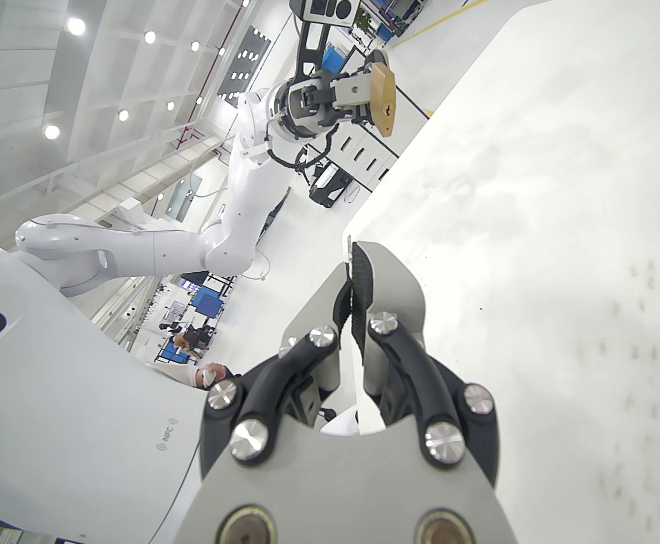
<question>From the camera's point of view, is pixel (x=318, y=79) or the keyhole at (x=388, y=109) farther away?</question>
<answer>pixel (x=318, y=79)</answer>
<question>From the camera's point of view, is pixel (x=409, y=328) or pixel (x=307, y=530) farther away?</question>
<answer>pixel (x=409, y=328)</answer>
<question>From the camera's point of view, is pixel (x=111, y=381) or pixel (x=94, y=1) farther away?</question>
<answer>pixel (x=94, y=1)</answer>
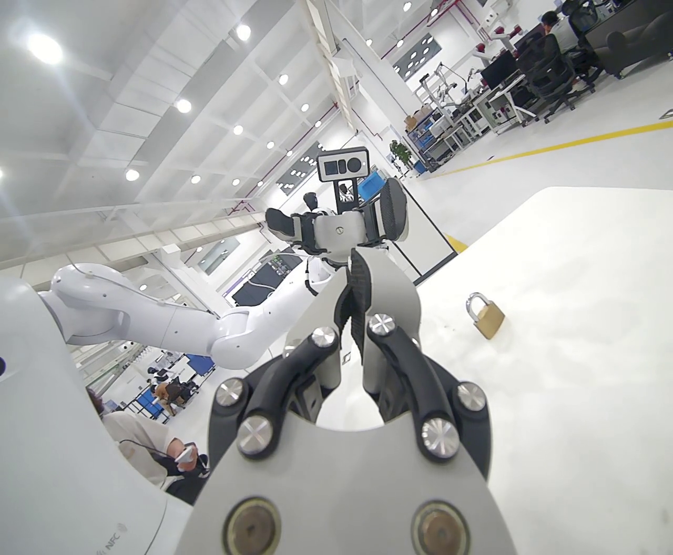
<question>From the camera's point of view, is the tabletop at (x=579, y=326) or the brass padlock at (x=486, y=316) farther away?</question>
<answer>the brass padlock</answer>
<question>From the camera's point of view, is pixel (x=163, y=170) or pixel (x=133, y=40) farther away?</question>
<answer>pixel (x=163, y=170)</answer>
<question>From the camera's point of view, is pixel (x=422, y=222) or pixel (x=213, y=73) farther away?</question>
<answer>pixel (x=213, y=73)</answer>
